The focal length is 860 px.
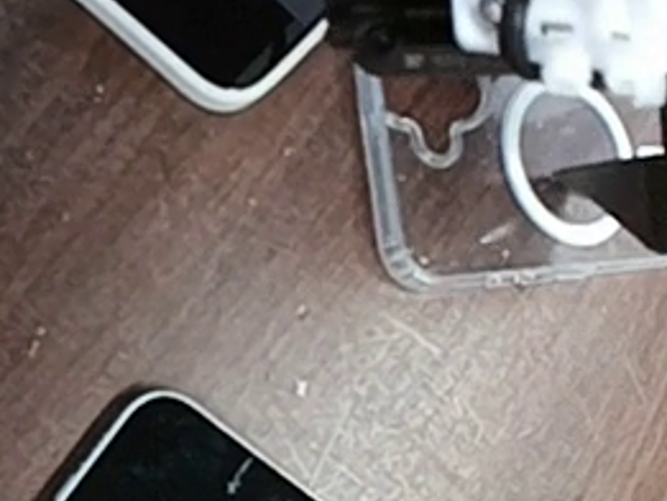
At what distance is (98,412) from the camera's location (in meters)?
0.20

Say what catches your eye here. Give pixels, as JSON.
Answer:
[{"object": "clear phone case", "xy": [445, 192]}]

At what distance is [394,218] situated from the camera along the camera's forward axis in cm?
24.3

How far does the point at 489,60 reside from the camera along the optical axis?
5.93 inches

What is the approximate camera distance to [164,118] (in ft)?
0.72

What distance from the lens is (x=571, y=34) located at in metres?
0.14

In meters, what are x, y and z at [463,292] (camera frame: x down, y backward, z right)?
(0.012, -0.248, 0.038)

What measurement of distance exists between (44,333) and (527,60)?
0.13 m

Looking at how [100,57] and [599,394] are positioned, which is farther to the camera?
[599,394]

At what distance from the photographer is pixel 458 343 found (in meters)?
0.24

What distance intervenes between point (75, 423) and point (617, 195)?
14.5 centimetres

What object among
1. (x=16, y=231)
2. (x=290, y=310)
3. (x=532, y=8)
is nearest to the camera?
(x=532, y=8)

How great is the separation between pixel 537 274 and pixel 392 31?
13.1 cm

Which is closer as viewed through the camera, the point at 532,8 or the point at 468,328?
the point at 532,8

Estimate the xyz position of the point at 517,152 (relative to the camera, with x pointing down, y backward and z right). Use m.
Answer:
(-0.030, -0.263, 0.057)

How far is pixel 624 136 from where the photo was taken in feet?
0.94

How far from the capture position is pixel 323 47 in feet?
0.80

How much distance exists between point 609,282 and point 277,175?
11.7 cm
